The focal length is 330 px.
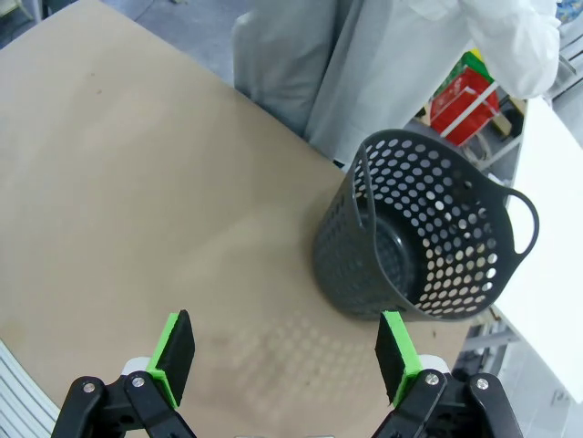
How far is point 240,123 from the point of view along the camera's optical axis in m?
0.56

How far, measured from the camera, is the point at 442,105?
200.0 centimetres

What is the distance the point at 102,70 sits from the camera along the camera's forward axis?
1.709ft

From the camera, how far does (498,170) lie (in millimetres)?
2205

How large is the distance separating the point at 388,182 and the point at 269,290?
239 millimetres

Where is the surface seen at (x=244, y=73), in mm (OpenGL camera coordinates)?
(-86, 286, -562)

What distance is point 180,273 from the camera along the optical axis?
1.453 feet

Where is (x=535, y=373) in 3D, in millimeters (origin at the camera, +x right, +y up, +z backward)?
(1328, -790, -1314)

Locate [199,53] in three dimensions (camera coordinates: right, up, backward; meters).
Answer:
(-0.542, 1.028, -1.707)

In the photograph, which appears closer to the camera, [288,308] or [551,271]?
[288,308]

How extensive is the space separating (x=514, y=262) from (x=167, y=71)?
661mm

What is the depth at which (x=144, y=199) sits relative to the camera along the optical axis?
0.46 m

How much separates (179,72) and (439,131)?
2068mm

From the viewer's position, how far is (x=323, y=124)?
0.54 metres

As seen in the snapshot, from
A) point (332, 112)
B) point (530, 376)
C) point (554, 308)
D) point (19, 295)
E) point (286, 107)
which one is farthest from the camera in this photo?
point (530, 376)

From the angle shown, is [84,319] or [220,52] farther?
[220,52]

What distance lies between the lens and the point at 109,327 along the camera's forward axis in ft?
1.27

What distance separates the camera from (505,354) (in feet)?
5.20

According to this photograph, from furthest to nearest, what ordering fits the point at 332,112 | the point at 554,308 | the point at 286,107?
the point at 554,308 → the point at 286,107 → the point at 332,112

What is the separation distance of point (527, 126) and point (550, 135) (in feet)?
0.62

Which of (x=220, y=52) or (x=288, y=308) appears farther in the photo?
(x=220, y=52)

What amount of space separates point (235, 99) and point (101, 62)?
0.30 meters

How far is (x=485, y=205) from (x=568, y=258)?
0.69 m
